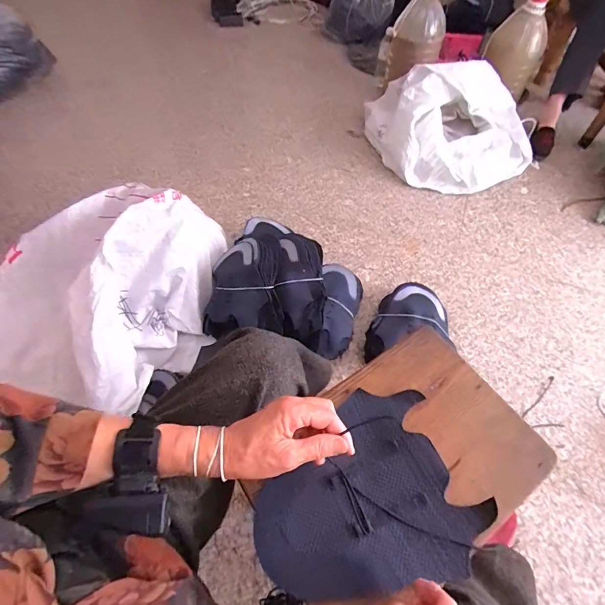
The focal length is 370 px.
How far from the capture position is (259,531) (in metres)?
0.400

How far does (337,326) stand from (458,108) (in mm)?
1093

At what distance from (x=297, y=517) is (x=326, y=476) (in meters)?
0.053

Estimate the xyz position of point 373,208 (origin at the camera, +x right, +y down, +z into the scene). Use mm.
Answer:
(233, -311, 1216)

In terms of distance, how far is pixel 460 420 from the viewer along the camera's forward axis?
46.3cm

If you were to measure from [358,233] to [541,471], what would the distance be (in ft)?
2.763

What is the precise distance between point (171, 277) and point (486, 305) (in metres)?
0.858

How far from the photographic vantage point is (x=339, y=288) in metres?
0.930

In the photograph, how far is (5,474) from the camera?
0.911ft

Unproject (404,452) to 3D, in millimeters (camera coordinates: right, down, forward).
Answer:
(123, 181, 445)

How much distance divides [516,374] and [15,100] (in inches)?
79.49

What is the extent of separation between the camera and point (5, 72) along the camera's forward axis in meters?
1.502

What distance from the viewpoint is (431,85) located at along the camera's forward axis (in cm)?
123.3

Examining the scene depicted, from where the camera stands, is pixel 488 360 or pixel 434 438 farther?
pixel 488 360

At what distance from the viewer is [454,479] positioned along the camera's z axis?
0.426 metres

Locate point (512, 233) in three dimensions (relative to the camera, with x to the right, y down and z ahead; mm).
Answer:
(677, -222, 1189)

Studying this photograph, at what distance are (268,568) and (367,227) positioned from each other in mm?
976

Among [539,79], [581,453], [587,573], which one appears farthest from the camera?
[539,79]

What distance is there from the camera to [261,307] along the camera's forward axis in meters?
0.883

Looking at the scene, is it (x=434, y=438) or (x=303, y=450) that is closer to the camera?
(x=303, y=450)

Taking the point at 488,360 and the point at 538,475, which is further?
the point at 488,360

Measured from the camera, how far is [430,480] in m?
0.428

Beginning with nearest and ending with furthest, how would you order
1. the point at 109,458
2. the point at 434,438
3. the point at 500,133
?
the point at 109,458, the point at 434,438, the point at 500,133
